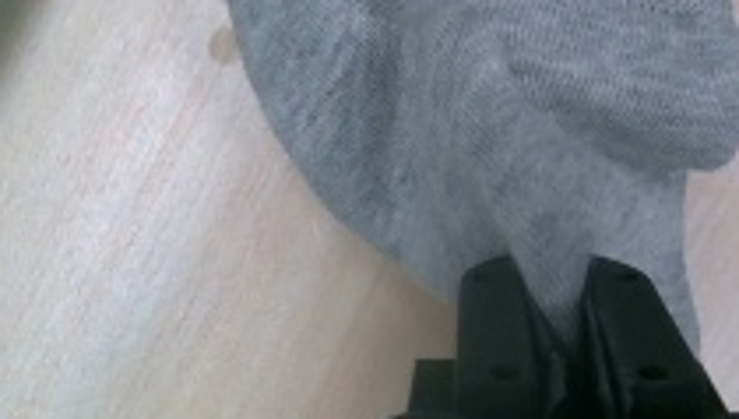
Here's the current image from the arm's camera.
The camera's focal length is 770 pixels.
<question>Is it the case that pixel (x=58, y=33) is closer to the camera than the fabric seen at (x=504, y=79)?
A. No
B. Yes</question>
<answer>A.</answer>
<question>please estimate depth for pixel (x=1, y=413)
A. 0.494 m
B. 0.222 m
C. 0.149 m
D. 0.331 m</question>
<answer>C.</answer>
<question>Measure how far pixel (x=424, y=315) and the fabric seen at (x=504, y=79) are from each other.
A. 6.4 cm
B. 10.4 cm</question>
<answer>A.</answer>
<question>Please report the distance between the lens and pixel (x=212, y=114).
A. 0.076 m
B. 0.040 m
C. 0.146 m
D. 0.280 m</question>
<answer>C.</answer>
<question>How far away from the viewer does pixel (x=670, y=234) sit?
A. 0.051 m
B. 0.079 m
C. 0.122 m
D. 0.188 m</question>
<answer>C.</answer>
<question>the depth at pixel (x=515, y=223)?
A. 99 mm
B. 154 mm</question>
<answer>A.</answer>
